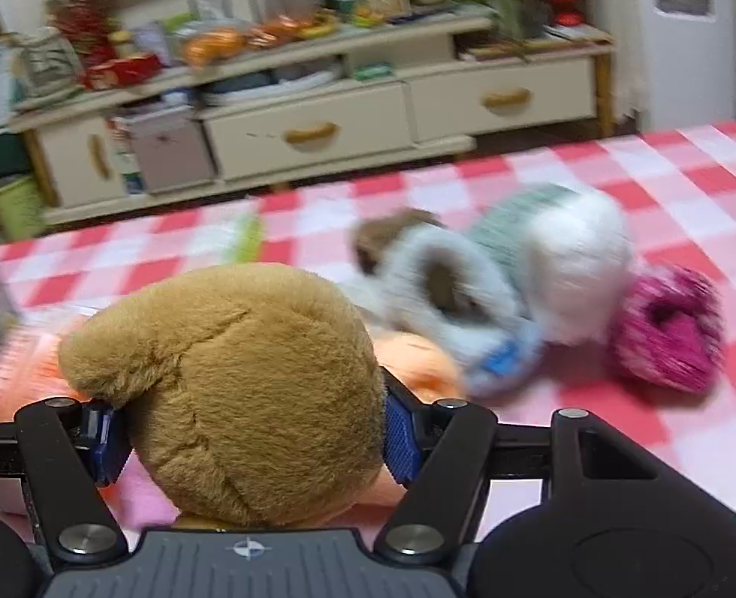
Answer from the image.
Query: How far from the camera would you say the point at <647, 229> is in cm? Digits only.
Result: 38.6
Query: Give me the range from the camera to the point at <502, 365>. Give it in cm. Digits only.
Result: 26.2
Query: Say whether the point at <8, 275> sits closer to the lens than the point at <85, 109> does.
Result: yes
Query: The point at <704, 166> is how far from the camera in cm? Digits only.
Result: 44.4
Query: The point at <422, 98> — depth in cm? Digits only.
Result: 130.8
